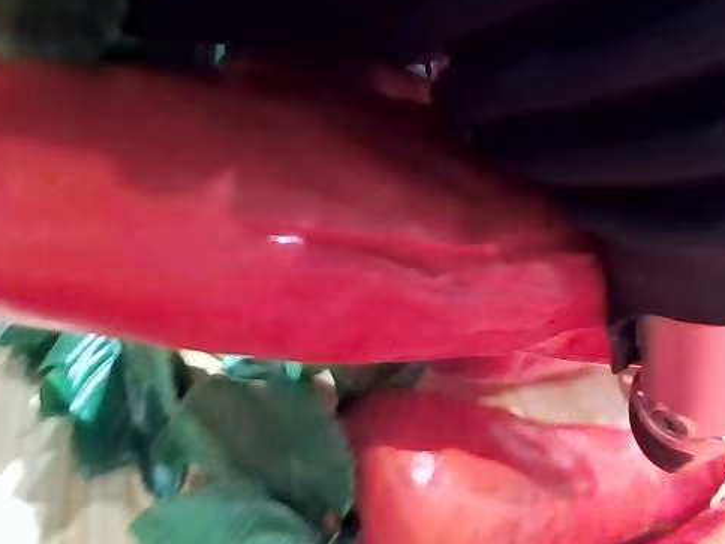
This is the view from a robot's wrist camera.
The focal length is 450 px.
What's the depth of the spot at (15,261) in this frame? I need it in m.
0.078 meters.

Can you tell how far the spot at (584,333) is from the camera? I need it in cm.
9.5 centimeters.

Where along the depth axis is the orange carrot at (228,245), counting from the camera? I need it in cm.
7.9 centimeters.

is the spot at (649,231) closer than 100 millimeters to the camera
Yes.

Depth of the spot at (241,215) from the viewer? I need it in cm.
7.8 centimeters.

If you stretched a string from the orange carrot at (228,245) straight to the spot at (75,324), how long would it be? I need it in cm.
3.5 centimeters.

